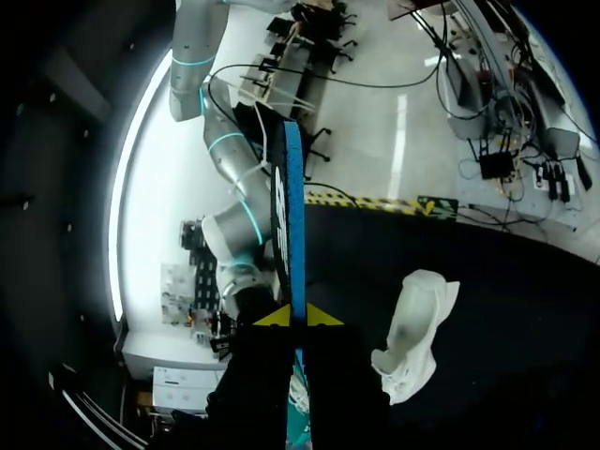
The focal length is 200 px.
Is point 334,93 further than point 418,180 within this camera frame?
Yes

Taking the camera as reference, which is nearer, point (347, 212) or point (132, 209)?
point (347, 212)

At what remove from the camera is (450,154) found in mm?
892

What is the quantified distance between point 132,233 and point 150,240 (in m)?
0.342

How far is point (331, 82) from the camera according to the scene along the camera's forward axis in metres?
2.227

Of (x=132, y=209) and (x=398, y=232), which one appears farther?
(x=132, y=209)

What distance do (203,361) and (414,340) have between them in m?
3.950

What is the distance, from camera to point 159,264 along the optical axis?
246.0 centimetres

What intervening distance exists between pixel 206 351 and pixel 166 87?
4.601 meters

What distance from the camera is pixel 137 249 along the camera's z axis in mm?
2266

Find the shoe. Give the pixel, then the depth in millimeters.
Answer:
(412,332), 282 millimeters

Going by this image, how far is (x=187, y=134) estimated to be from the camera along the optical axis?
7.583 ft

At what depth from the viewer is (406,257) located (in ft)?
1.239

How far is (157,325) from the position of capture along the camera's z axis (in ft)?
8.375

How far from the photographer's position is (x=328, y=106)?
2.206 m

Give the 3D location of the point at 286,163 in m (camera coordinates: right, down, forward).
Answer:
(-0.006, -0.027, 0.077)

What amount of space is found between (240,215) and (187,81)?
33.8cm

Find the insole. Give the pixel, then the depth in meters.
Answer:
(292, 235), 0.080 meters

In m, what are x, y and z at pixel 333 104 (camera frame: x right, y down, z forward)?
(0.415, -1.587, 2.117)
